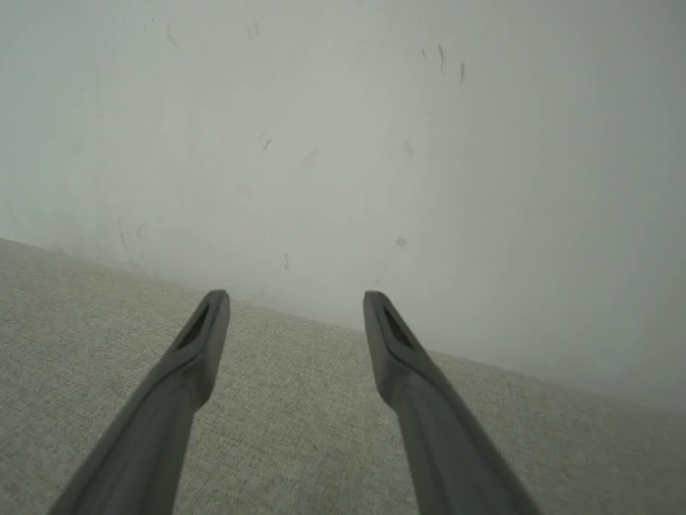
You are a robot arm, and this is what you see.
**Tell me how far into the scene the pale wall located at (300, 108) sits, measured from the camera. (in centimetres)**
About 33.3 centimetres

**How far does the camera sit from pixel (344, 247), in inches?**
About 14.6 inches

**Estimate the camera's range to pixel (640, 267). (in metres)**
About 0.293 metres

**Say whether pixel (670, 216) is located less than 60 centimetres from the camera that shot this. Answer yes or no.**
Yes

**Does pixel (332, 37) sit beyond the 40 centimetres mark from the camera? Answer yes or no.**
No

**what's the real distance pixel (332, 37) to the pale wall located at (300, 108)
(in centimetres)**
About 6.5 centimetres

